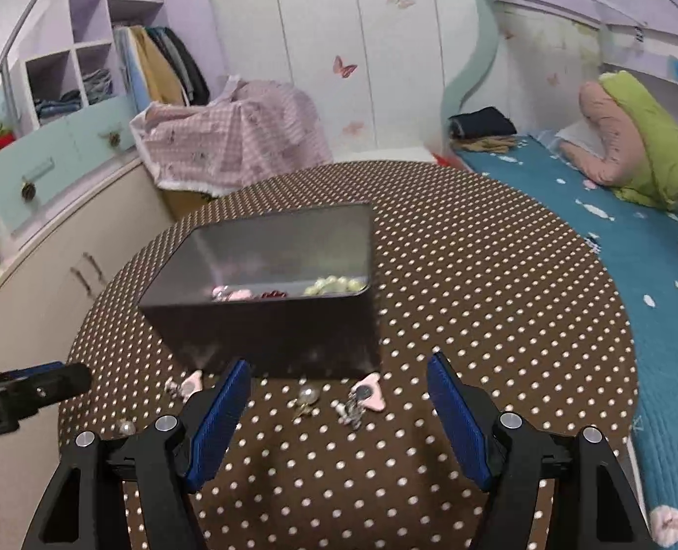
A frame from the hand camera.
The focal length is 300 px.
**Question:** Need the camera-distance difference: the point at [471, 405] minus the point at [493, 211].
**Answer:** Close to -226 millimeters.

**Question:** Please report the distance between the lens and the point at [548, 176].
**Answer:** That's 1021 millimeters.

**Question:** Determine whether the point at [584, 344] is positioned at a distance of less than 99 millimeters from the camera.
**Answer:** no

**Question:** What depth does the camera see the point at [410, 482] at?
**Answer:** 121 millimeters or so.

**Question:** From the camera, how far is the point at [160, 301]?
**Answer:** The point at [160, 301] sits about 182 millimeters away.

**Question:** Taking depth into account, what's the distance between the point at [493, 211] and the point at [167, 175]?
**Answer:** The distance is about 1072 millimeters.

